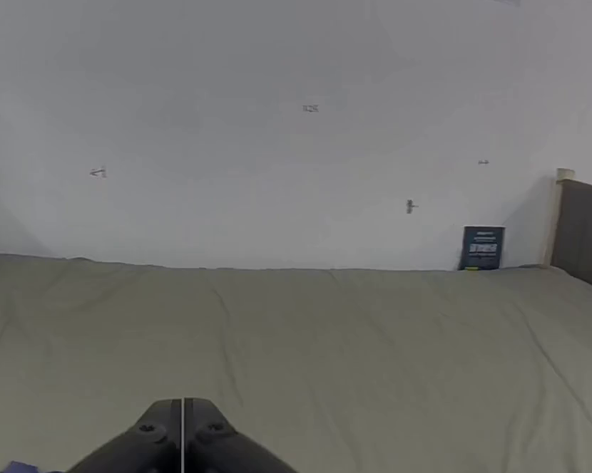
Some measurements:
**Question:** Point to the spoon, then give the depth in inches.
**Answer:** Not in frame.

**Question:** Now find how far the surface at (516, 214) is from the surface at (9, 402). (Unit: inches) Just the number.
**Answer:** 61.6

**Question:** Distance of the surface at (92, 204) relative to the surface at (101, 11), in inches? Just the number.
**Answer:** 23.9

